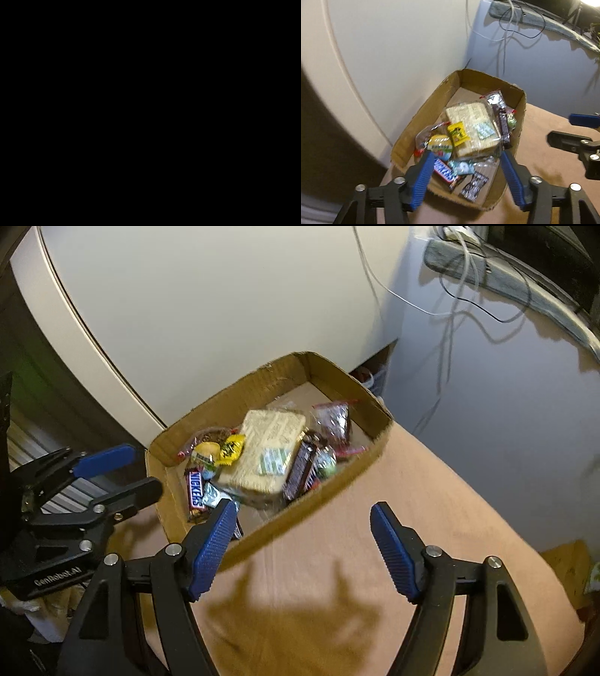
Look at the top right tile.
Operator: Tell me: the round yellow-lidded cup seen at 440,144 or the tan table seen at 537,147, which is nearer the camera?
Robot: the round yellow-lidded cup
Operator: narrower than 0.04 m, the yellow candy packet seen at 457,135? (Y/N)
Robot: Y
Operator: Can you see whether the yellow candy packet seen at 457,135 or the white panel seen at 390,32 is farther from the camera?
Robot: the yellow candy packet
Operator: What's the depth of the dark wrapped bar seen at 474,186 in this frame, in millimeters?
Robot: 209 mm
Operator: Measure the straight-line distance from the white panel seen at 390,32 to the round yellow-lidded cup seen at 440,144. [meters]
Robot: 0.186 m
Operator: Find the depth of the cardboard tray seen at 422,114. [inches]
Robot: 9.6 in
